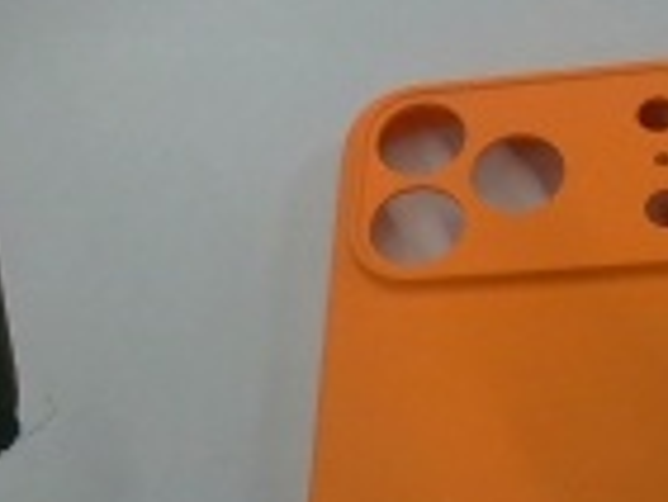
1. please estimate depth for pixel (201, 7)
24.5 cm.
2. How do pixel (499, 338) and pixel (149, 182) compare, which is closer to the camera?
Pixel (499, 338).
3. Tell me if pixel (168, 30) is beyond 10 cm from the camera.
Yep.
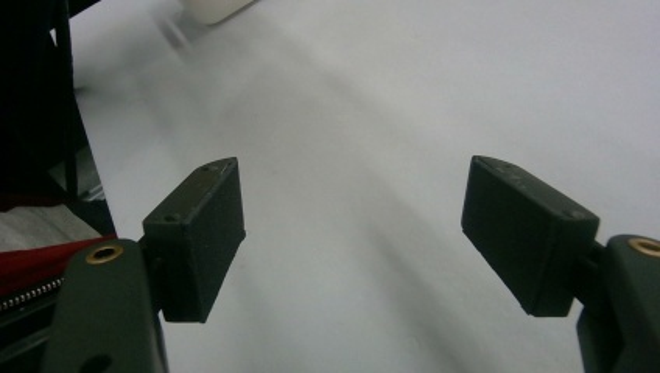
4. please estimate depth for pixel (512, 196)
8.4 cm.
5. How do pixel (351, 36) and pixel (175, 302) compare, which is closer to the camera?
Pixel (175, 302).
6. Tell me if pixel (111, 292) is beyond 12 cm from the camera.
Nope.
